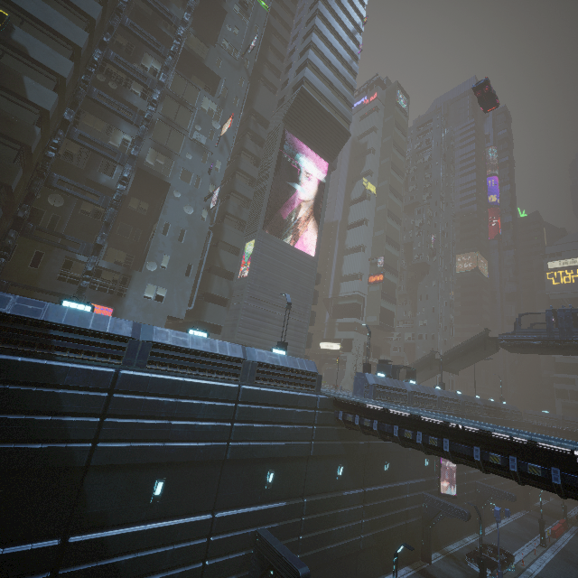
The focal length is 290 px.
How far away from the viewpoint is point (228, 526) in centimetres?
1430

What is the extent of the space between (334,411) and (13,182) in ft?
83.2

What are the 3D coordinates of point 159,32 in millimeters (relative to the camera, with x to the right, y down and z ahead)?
(-12984, -25651, 28953)

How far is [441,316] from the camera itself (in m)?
63.0

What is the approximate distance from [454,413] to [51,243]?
131 feet

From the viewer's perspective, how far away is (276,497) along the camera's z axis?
16453 millimetres

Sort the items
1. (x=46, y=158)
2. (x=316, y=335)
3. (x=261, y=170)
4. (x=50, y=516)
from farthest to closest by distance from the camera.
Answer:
(x=316, y=335)
(x=261, y=170)
(x=46, y=158)
(x=50, y=516)

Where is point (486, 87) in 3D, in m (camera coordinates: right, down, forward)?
(23.26, -23.79, 34.06)

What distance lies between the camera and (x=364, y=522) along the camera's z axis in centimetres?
2044

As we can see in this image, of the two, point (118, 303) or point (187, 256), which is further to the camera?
point (187, 256)

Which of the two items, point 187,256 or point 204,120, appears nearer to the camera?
point 187,256

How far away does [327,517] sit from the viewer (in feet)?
60.2

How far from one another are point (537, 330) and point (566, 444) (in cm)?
2757

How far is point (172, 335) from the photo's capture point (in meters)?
14.5

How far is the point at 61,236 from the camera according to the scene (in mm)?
20141

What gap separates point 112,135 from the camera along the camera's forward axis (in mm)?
24734

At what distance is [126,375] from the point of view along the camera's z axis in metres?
12.3

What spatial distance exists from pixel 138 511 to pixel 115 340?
23.7ft

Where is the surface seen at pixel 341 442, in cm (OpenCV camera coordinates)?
(366, 1061, 2003)

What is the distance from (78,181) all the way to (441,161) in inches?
3117

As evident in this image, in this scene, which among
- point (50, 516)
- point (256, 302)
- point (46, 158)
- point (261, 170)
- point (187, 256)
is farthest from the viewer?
point (261, 170)

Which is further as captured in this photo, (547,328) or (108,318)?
(547,328)

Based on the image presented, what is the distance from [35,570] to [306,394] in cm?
1339
